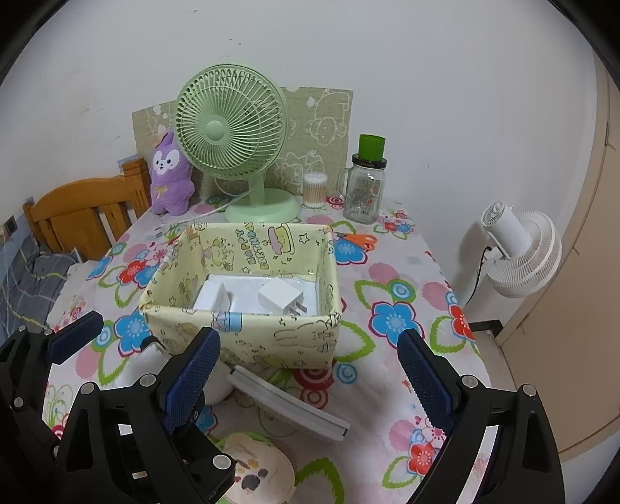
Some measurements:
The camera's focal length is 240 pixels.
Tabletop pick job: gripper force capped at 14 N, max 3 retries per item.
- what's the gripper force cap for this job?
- The gripper force is capped at 14 N.
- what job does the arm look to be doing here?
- Sorting small items into a box
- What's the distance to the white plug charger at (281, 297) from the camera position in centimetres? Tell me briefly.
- Maybe 29.5 cm.
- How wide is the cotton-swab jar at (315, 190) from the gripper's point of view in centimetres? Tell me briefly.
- That'd be about 5.4 cm.
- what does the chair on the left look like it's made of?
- It looks like it's made of wood.
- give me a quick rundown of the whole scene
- Dark gripper parts reach in over a table with a floral cloth, where an open cartoon-print box holds small white items. A green fan, a purple plush and a glass jar with a green lid stand toward the back. A white fan is mounted on the right and a wooden chair is on the left.
